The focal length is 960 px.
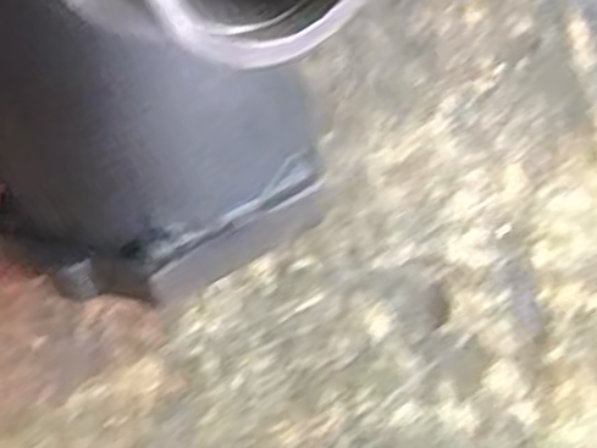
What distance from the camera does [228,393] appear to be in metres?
0.528

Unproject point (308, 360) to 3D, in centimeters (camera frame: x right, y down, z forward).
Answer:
(0.5, 7.7, 54.6)

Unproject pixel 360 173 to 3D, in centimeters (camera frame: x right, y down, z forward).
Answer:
(3.8, -3.1, 59.9)

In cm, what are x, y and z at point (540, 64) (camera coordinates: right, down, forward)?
(16.1, -10.7, 65.3)

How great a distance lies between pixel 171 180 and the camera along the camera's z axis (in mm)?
442

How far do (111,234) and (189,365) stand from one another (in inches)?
4.60

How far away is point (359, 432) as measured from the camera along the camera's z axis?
0.528 m

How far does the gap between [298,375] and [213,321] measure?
5.7 cm

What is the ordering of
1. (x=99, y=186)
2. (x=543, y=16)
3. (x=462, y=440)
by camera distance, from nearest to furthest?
(x=99, y=186) < (x=462, y=440) < (x=543, y=16)

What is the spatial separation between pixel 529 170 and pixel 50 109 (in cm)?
32.4

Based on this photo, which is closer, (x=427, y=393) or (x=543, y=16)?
(x=427, y=393)

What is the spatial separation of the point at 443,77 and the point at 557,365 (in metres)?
0.202

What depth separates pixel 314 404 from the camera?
0.533m

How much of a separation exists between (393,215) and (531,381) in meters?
0.123

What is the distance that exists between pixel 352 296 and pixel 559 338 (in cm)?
12.0

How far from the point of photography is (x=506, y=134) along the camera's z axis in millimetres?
622

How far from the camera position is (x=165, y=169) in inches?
17.21

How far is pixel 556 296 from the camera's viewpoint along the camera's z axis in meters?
0.575

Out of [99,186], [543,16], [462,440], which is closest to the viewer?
[99,186]

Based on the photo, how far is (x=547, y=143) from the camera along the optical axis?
2.037 ft

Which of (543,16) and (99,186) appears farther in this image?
(543,16)

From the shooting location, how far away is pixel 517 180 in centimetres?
60.6
